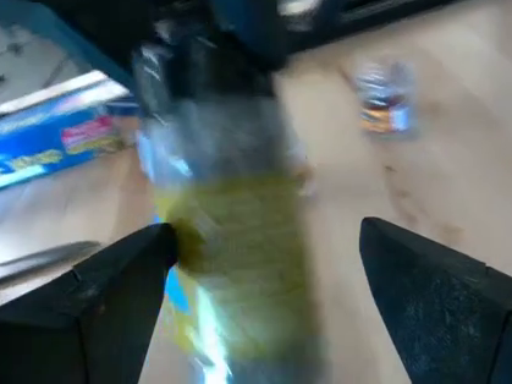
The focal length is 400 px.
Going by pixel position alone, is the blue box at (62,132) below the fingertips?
No.

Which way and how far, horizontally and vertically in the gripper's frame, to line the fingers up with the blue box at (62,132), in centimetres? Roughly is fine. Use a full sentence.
The in-plane displacement from the gripper axis to the blue box at (62,132) amounts to 19 centimetres left and 5 centimetres down.

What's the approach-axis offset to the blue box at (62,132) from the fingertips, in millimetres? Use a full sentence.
Projected onto the approach axis, the distance from the fingertips to the blue box at (62,132) comes to 303 millimetres.

